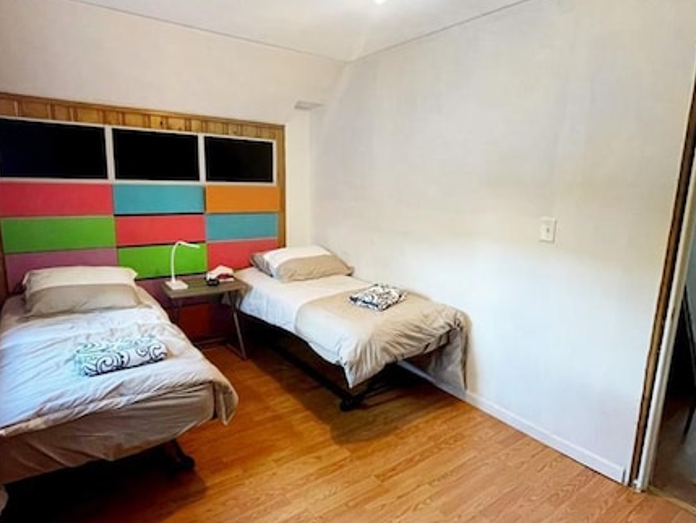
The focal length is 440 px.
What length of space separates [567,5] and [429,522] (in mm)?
2546

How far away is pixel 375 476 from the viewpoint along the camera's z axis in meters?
2.19

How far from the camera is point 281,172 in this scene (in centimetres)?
411

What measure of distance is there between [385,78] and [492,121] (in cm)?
104

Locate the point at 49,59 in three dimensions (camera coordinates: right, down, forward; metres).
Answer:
(-1.87, -1.26, 2.71)

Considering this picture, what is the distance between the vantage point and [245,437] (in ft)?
8.09

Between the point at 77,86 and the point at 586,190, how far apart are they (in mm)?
3257

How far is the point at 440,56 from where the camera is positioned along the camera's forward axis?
285 centimetres

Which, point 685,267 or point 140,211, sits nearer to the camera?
point 685,267

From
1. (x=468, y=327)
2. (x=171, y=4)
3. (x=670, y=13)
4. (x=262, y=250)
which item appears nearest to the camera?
(x=670, y=13)

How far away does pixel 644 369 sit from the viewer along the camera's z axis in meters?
2.06

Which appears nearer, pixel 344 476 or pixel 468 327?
pixel 344 476

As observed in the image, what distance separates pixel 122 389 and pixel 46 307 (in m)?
1.28

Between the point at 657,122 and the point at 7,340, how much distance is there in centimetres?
330

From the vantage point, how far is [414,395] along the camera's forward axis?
302cm

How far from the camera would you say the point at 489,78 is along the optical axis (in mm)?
2592

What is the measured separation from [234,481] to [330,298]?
4.47 ft

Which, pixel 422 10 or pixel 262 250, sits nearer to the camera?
pixel 422 10

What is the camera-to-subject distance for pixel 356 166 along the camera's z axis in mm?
3660

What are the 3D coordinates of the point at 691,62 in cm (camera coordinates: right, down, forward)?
(141, -81, 181)

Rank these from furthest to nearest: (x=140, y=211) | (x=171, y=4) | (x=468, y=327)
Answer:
(x=140, y=211) → (x=468, y=327) → (x=171, y=4)

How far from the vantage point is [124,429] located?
177 cm

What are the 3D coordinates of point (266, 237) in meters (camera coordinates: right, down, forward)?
(-0.77, -0.22, 4.13)
